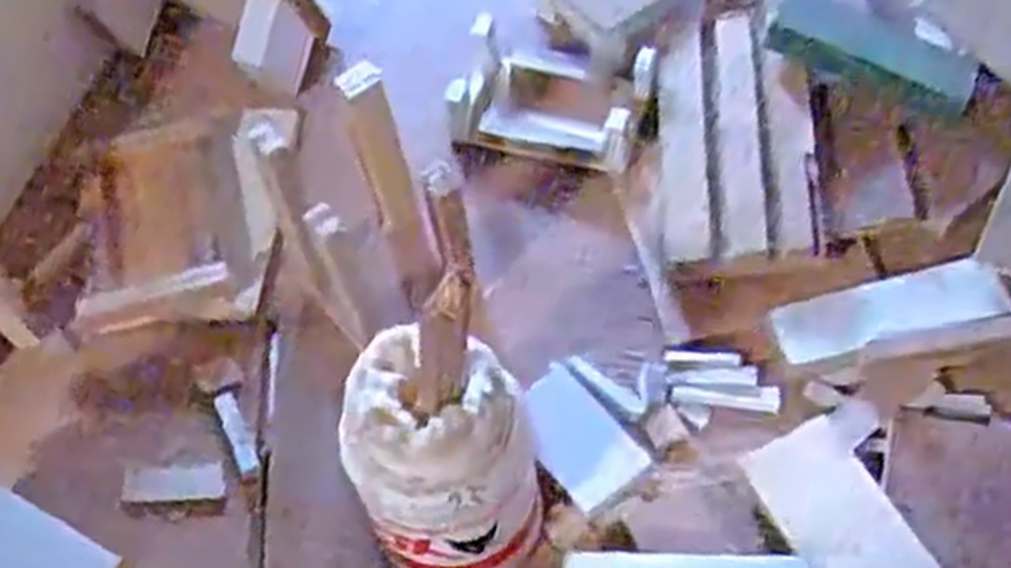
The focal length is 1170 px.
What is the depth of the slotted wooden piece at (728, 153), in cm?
65.6
